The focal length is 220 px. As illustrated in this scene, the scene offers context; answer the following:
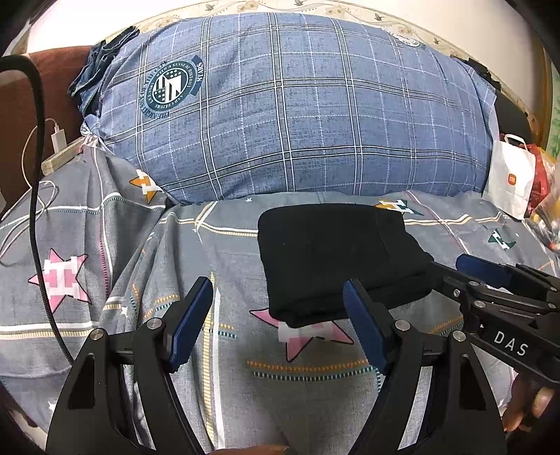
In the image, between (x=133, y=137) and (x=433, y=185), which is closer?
(x=133, y=137)

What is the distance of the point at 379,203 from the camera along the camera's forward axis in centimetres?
41.1

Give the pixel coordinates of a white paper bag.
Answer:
(509, 179)

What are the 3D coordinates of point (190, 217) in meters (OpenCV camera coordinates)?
(-0.162, -0.020, 0.381)

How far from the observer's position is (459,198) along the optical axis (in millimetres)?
431

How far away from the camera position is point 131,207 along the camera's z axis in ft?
1.032

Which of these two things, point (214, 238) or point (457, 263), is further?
point (214, 238)

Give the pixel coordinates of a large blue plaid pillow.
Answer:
(297, 112)

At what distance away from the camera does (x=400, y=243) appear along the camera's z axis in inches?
9.17

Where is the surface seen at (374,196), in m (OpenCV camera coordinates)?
(0.239, -0.079, 0.485)

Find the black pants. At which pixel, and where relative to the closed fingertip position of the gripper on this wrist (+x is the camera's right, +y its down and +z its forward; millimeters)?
[336,259], offset (61, -3, 82)

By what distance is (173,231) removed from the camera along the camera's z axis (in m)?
0.329

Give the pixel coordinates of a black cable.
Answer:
(35,175)

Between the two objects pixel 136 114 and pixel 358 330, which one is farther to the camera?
pixel 136 114

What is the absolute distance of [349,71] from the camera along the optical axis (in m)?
0.360

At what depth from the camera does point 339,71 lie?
360mm

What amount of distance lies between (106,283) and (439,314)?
0.430m

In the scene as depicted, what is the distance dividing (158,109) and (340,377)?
1.772 ft

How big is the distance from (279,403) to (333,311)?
0.324 feet

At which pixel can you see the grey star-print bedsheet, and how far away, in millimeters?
(105,245), 245 millimeters

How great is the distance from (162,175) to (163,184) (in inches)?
0.94

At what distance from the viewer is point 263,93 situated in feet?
1.218
